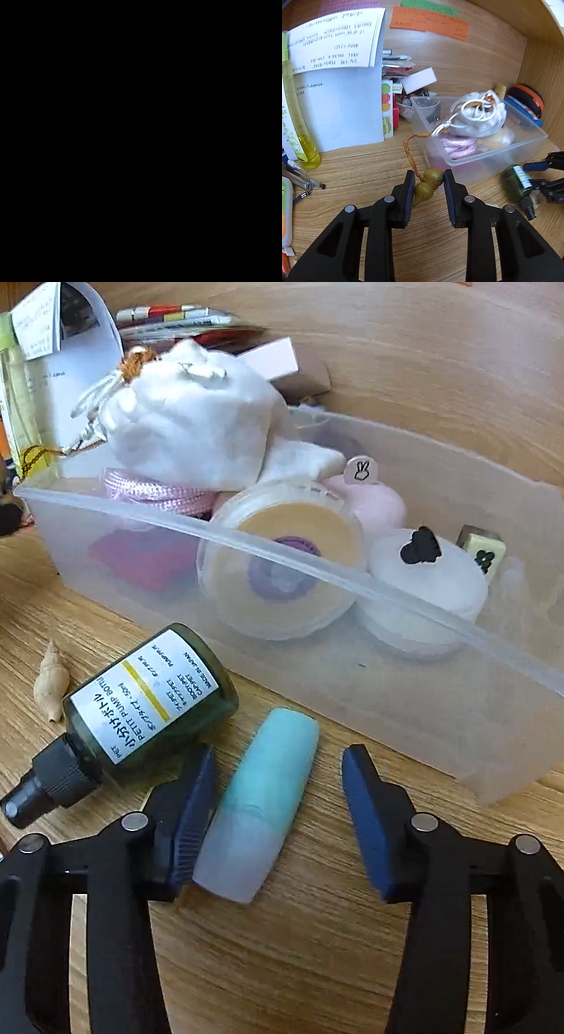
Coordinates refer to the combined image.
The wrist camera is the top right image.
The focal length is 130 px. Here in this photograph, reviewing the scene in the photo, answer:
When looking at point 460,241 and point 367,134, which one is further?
point 367,134

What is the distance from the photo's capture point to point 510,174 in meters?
0.169

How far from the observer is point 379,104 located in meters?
0.200

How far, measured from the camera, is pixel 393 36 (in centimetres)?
22.7

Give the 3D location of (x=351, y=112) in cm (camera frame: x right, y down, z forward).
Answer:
(-11.4, -4.5, 18.8)

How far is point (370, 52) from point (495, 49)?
427mm

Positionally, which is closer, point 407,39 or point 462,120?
point 462,120

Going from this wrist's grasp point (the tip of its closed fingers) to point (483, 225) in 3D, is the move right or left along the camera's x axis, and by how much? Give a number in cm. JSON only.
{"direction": "right", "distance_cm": 2.4}

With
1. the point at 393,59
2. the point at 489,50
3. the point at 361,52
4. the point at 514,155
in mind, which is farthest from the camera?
the point at 489,50

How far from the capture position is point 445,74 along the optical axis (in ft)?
1.102

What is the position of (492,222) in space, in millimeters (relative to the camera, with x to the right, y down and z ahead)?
(40, 48, 59)

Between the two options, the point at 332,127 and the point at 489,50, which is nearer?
the point at 332,127

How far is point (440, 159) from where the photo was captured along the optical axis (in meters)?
0.137

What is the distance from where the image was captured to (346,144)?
0.217 meters

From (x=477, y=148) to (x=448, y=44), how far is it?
28.1cm

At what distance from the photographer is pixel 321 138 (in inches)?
7.37

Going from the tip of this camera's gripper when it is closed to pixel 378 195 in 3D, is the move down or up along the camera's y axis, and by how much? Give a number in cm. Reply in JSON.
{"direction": "down", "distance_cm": 3.9}

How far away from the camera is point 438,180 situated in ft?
0.361

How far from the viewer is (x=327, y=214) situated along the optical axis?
120 mm

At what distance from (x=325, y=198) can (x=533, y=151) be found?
0.379m

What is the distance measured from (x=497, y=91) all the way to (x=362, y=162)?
0.465 meters

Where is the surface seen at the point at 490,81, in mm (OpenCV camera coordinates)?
(242, -215, 401)

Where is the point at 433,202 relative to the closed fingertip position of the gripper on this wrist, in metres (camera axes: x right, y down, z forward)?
(0.007, 0.047, 0.031)

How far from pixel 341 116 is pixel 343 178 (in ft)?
0.315

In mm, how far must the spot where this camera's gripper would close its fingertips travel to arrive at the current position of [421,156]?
95

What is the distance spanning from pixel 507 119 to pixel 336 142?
0.393 meters

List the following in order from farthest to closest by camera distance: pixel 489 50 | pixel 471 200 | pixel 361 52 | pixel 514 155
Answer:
pixel 489 50
pixel 514 155
pixel 361 52
pixel 471 200
